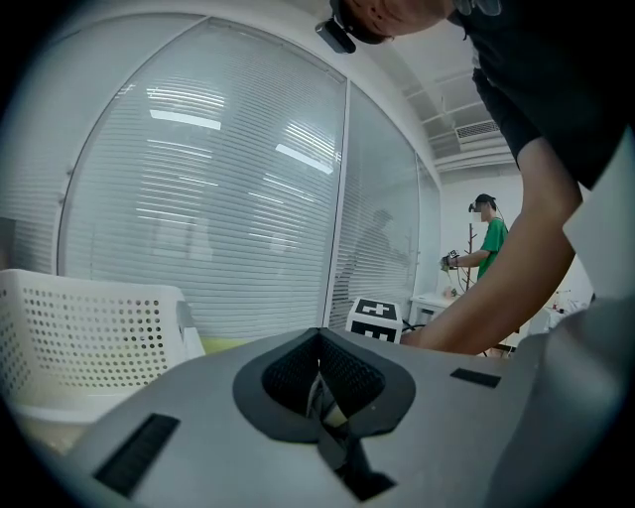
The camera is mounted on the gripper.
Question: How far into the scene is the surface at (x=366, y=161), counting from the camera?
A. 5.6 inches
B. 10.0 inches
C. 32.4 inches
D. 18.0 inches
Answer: C

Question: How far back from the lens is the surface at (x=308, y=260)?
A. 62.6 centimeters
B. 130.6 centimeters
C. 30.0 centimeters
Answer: A

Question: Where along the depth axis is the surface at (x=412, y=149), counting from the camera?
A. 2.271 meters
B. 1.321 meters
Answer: B

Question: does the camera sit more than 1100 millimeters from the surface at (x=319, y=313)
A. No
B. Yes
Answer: A

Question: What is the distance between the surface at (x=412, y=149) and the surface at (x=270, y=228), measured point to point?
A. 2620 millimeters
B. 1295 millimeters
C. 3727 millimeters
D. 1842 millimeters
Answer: D

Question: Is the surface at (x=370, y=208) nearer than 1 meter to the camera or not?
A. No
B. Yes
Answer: B

